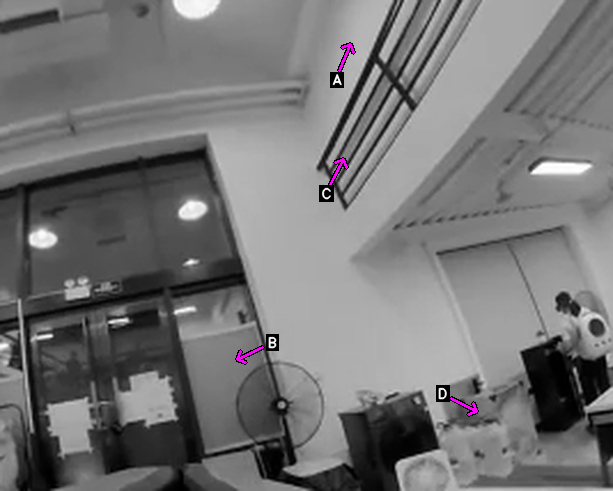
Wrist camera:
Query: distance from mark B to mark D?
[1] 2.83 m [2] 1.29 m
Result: 1
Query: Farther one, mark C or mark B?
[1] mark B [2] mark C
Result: 2
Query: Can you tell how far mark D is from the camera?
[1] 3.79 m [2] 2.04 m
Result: 1
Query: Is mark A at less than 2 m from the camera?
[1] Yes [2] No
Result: 2
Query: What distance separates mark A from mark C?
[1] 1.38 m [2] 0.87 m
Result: 1
